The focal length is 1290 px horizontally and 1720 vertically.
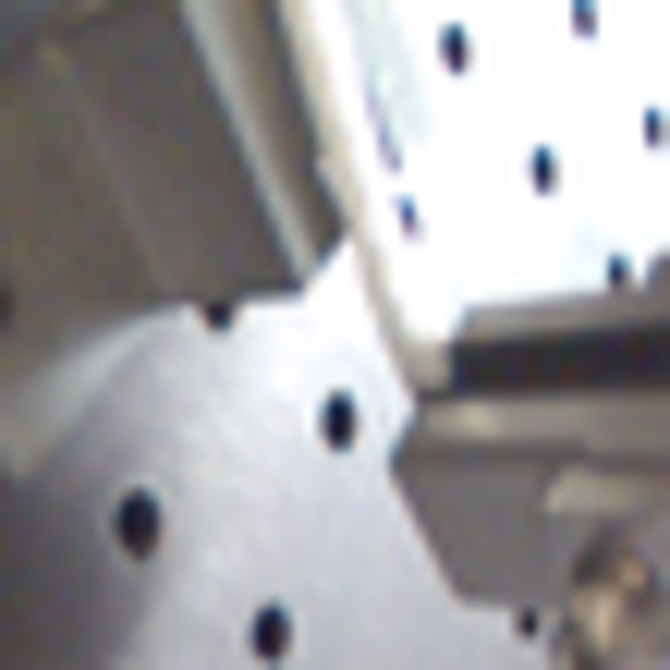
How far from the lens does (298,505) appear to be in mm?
174

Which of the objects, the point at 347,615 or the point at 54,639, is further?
the point at 347,615

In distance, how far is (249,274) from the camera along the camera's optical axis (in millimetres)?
142

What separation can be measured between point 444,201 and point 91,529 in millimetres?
71

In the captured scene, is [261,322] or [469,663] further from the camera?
[469,663]

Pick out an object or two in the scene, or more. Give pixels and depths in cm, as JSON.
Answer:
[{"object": "fixture", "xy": [91, 176], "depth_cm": 14.9}]

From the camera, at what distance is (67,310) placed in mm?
146

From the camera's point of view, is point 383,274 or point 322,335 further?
point 322,335

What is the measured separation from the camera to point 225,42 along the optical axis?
0.131 metres

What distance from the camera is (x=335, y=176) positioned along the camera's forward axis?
0.434 feet

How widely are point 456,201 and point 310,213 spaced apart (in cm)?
6.2

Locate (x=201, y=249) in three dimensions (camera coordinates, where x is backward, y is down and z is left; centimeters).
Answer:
(-14.6, -0.7, 1.5)

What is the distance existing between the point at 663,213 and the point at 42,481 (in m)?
0.134

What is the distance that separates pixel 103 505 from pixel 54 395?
0.046 ft

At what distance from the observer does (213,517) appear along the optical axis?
6.47 inches

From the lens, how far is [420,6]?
19.1cm

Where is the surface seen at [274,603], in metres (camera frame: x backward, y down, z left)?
(-0.174, 0.028, 0.008)

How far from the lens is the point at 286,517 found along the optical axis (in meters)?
0.173
